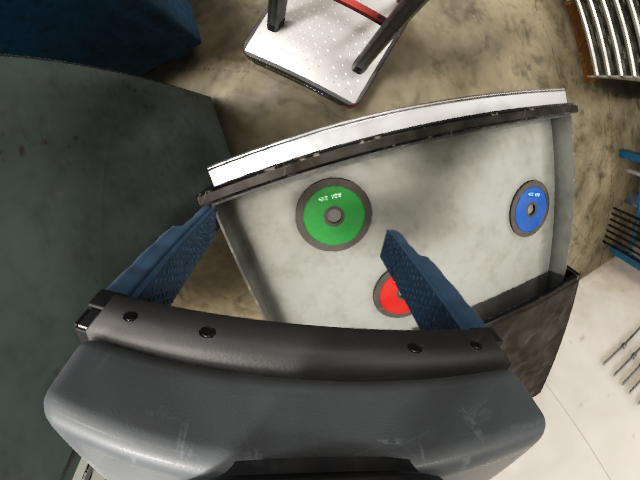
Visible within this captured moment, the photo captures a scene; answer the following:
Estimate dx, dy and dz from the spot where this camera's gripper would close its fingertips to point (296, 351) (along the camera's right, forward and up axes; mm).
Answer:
(8, -140, -34)

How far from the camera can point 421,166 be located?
39.2 centimetres

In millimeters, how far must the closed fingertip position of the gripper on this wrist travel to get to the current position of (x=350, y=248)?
237

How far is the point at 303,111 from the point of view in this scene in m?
1.20

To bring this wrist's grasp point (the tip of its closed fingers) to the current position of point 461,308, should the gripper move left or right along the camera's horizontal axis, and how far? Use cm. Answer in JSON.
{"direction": "right", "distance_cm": 8.1}

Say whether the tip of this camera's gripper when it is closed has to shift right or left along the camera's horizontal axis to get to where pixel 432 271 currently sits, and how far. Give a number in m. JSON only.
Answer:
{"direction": "right", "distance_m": 0.079}

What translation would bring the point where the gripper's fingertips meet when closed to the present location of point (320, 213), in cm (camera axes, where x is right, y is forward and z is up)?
(1.5, 19.7, 3.3)

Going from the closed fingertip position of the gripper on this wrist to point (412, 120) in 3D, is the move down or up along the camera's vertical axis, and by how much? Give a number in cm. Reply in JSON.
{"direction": "up", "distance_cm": 14.2}

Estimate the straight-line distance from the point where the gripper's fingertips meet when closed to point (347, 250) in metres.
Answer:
0.24

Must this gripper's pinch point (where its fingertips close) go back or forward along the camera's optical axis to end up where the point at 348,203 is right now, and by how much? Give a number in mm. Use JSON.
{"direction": "forward", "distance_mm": 194}

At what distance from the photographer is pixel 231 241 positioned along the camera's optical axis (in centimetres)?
37.0

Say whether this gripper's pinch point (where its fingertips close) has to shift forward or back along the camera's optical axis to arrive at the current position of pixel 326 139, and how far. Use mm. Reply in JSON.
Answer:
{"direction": "forward", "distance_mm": 109}

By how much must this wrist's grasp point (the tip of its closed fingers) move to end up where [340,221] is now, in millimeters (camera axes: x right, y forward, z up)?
(44, 204, 22)

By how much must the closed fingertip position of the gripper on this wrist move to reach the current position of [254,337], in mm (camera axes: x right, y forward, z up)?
(-3, -138, -31)

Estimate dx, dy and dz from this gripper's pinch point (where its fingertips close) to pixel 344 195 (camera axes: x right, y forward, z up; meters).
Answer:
(0.049, 0.189, 0.058)

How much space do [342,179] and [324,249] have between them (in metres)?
0.11

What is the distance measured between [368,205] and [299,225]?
106mm

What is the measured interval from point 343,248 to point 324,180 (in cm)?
11.0

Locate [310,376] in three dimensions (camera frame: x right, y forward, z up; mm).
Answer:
(-2, 61, -33)

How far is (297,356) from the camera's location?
2.60 inches
